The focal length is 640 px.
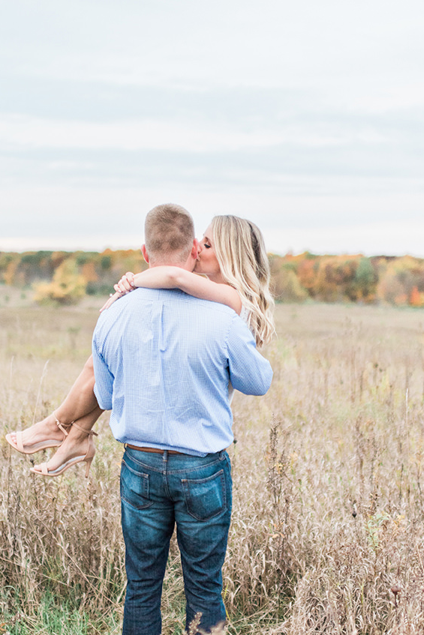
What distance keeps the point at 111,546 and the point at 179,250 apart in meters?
1.88

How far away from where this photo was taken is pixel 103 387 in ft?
9.33

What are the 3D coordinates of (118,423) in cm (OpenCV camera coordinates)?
(-38, 44, 262)

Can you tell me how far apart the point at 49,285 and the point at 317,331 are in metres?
22.2

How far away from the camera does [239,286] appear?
2.73 m

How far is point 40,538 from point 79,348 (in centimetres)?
1167

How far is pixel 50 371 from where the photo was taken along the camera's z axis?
1094 centimetres

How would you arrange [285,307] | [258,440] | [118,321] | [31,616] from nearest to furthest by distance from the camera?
1. [118,321]
2. [31,616]
3. [258,440]
4. [285,307]

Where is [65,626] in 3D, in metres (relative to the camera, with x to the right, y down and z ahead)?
(-0.77, 1.64, 3.34)

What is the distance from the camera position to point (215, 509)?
253 cm

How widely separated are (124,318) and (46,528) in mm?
1763

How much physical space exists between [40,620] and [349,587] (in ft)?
5.26

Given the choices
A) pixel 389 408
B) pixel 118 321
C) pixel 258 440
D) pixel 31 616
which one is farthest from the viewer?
pixel 389 408

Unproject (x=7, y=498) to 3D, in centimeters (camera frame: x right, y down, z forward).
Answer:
(-123, 109, 379)

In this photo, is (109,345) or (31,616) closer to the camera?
(109,345)

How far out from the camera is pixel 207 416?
253cm

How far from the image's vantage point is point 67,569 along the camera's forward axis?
3.56 metres

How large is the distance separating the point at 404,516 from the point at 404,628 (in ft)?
2.79

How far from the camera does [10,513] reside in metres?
3.69

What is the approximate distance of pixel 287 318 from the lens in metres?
22.6

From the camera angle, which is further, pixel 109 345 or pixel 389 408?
pixel 389 408

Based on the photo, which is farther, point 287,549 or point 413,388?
point 413,388

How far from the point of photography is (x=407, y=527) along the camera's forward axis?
3.57 metres
